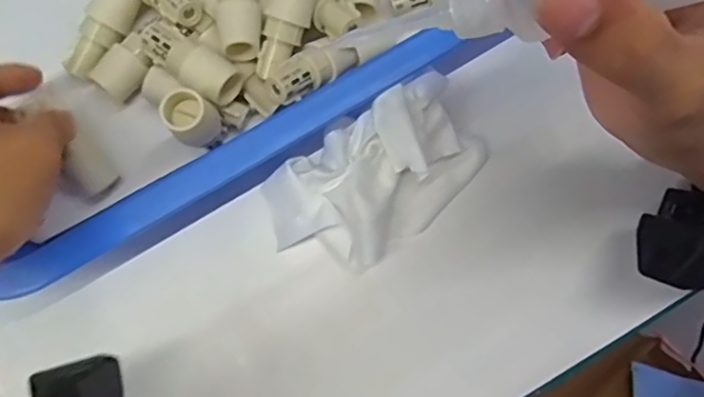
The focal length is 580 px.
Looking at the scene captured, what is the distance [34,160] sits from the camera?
0.747 feet

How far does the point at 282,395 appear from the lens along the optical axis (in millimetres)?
313

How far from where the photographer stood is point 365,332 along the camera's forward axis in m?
0.320

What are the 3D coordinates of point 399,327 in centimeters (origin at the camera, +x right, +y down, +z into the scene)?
(2.6, 7.1, 32.0)

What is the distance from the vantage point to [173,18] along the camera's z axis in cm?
29.2

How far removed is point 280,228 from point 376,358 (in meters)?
0.087

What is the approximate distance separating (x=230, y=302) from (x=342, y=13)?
164 mm

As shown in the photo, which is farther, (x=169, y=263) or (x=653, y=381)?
(x=653, y=381)

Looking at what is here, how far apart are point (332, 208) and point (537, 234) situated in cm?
11.5

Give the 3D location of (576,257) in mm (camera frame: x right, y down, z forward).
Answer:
(121, 31, 308)

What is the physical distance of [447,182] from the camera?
1.030ft

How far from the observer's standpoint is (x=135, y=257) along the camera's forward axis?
1.027 ft

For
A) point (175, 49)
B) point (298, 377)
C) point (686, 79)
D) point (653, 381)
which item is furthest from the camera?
point (653, 381)

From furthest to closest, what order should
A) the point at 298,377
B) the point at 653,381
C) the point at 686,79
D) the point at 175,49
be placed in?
the point at 653,381 → the point at 298,377 → the point at 175,49 → the point at 686,79

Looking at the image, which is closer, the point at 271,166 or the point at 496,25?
the point at 496,25

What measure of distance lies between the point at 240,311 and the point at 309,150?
0.095 m

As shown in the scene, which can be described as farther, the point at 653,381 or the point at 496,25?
the point at 653,381

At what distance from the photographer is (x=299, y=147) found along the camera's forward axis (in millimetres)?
316

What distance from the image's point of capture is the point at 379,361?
0.316 meters

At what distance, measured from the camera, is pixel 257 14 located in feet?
0.944

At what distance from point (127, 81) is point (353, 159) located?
12.3 centimetres

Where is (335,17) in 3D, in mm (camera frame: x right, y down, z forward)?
(-8, -91, 289)

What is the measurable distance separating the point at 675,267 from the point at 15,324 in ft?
1.006
